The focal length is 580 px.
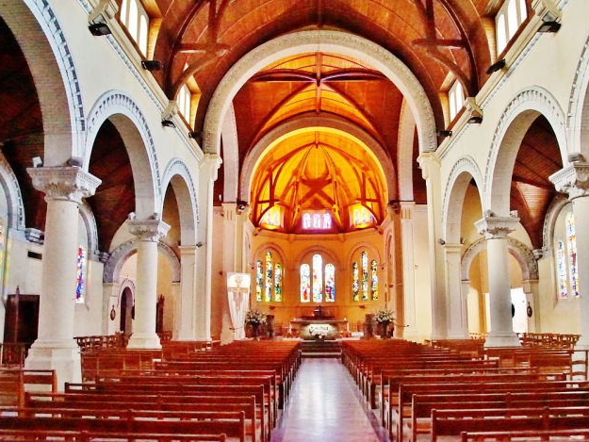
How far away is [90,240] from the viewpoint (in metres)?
26.8

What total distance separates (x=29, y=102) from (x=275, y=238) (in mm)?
27948

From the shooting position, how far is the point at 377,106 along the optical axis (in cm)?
2905

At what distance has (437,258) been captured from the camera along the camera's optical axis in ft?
71.6

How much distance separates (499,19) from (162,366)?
13279 mm

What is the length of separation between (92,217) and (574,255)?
21.3 m

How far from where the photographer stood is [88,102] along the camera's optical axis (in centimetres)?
1178

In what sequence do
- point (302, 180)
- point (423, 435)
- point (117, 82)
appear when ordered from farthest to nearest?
1. point (302, 180)
2. point (117, 82)
3. point (423, 435)

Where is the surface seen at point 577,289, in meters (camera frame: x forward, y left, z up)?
(23.23, -11.55, -2.81)

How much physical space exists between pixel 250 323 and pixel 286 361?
17.5 m

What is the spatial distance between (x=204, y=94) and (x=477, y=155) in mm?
10777

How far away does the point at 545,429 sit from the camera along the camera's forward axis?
15.7 ft

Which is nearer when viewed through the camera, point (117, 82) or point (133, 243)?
point (117, 82)

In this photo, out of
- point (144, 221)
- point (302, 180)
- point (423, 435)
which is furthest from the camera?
point (302, 180)

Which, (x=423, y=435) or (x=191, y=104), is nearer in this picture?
(x=423, y=435)

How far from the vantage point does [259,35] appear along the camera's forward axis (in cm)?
2265

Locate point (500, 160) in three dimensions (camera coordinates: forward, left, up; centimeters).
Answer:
(1583, -573, 167)

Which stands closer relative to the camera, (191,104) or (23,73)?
(23,73)

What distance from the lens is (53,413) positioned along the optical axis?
566 centimetres

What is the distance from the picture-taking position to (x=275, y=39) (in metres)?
22.6

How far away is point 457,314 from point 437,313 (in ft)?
2.35

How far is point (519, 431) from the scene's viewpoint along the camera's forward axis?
467cm

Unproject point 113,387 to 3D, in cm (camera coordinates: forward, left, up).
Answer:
(733, 228, -210)
